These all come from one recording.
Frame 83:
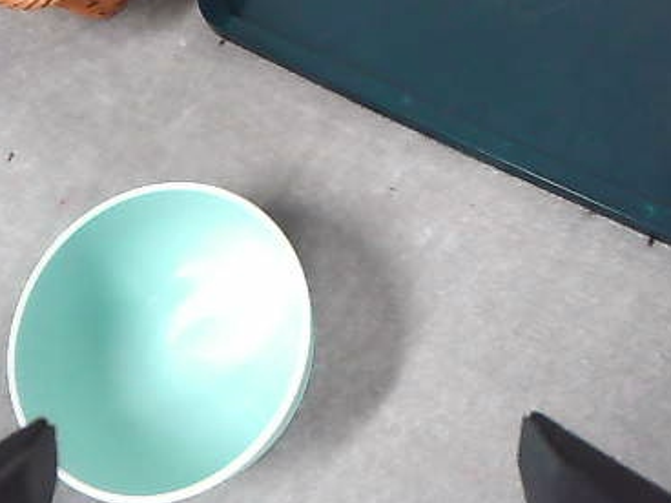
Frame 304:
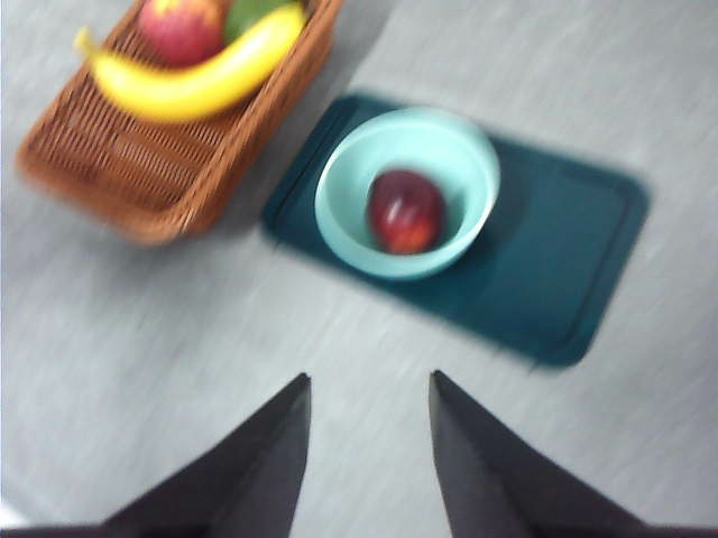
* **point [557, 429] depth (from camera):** 31.8 centimeters.
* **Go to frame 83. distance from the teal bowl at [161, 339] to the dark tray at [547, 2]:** 22.3 centimeters.
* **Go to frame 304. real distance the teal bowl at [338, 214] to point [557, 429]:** 20.0 centimeters.
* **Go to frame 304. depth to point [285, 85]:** 41.0 centimeters.
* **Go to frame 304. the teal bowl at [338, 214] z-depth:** 35.5 centimeters.
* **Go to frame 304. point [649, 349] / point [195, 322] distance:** 32.5 centimeters.
